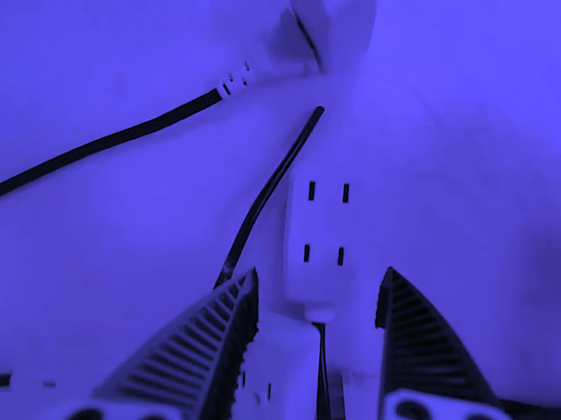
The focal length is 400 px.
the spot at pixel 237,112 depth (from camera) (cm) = 14.2
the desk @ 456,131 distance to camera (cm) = 13.8
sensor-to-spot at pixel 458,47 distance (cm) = 13.5
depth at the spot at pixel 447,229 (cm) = 14.0
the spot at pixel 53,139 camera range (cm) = 15.0
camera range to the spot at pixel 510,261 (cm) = 13.8
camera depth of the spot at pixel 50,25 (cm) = 14.4
